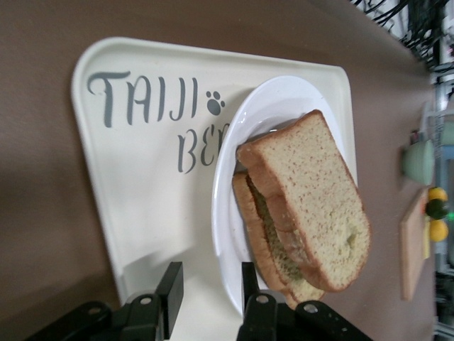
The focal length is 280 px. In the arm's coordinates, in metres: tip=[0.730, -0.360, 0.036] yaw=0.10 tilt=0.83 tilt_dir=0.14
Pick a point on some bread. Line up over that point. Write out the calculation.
Bread: at (295, 165)
Going straight down, the gripper lands at: (173, 262)
Offset right in the picture ≈ 0.080 m
Offset up in the picture ≈ 0.065 m
Picture right, in the arm's axes = (cos(yaw), sin(yaw)) = (cos(0.10), sin(0.10)) = (0.995, 0.100)
Picture up, in the arm's axes = (-sin(yaw), cos(yaw)) = (-0.100, 0.995)
Move = offset right · picture right + offset up · picture up = 0.080 · (0.995, 0.100) + 0.065 · (-0.100, 0.995) = (0.073, 0.073) m
Target = tip + move = (0.730, -0.360) + (0.073, 0.073) = (0.803, -0.287) m
Length of the move = √(0.073² + 0.073²) = 0.103 m
Lined up to begin with (within 0.02 m)? 0.103 ≥ 0.02, so no
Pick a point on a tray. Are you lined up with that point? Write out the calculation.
Tray: at (157, 104)
Going straight down, the gripper lands at: (173, 262)
Offset right in the picture ≈ -0.007 m
Offset up in the picture ≈ 0.107 m
Picture right, in the arm's axes = (cos(yaw), sin(yaw)) = (cos(0.10), sin(0.10)) = (0.995, 0.100)
Picture up, in the arm's axes = (-sin(yaw), cos(yaw)) = (-0.100, 0.995)
Move = offset right · picture right + offset up · picture up = -0.007 · (0.995, 0.100) + 0.107 · (-0.100, 0.995) = (-0.018, 0.106) m
Target = tip + move = (0.730, -0.360) + (-0.018, 0.106) = (0.712, -0.254) m
Length of the move = √((-0.018)² + 0.106²) = 0.108 m
Lined up (within 0.02 m)? 0.108 ≥ 0.02, so no
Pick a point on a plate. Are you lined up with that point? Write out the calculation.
Plate: at (284, 99)
Going straight down, the gripper lands at: (173, 262)
Offset right in the picture ≈ 0.109 m
Offset up in the picture ≈ 0.123 m
Picture right, in the arm's axes = (cos(yaw), sin(yaw)) = (cos(0.10), sin(0.10)) = (0.995, 0.100)
Picture up, in the arm's axes = (-sin(yaw), cos(yaw)) = (-0.100, 0.995)
Move = offset right · picture right + offset up · picture up = 0.109 · (0.995, 0.100) + 0.123 · (-0.100, 0.995) = (0.096, 0.133) m
Target = tip + move = (0.730, -0.360) + (0.096, 0.133) = (0.826, -0.227) m
Length of the move = √(0.096² + 0.133²) = 0.164 m
Lined up (within 0.02 m)? 0.164 ≥ 0.02, so no
